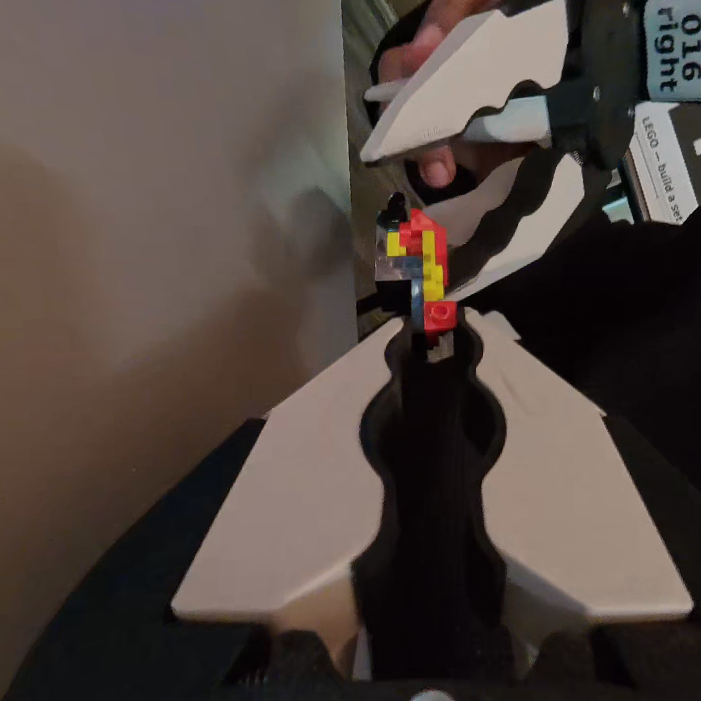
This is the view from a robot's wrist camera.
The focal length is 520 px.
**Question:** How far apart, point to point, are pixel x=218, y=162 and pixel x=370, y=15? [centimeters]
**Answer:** 409.9

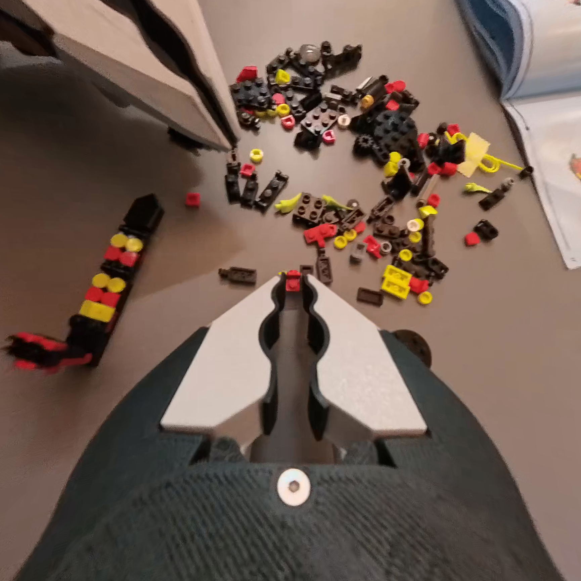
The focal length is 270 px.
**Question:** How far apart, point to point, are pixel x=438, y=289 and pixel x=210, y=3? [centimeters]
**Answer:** 25.8

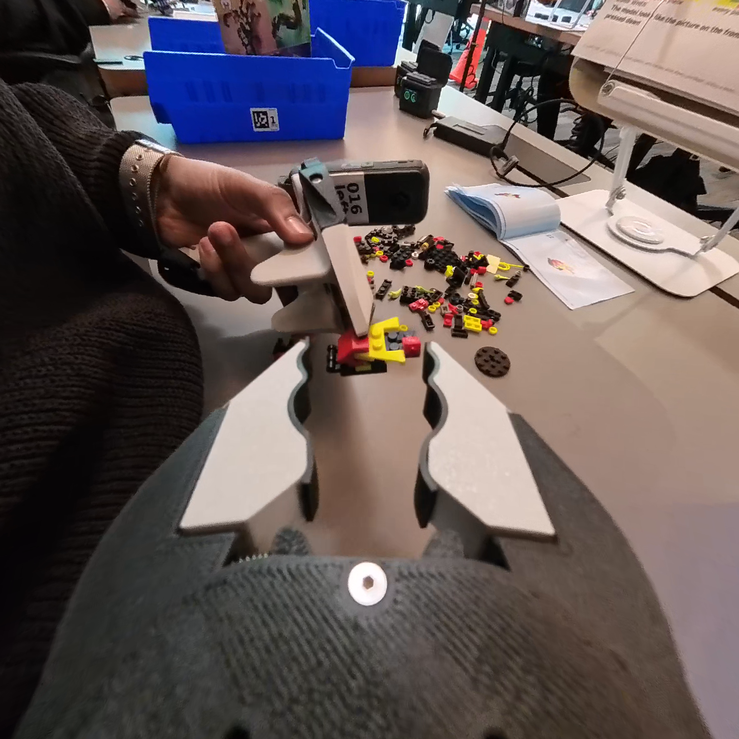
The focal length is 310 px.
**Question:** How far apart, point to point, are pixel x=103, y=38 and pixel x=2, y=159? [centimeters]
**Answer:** 84.2

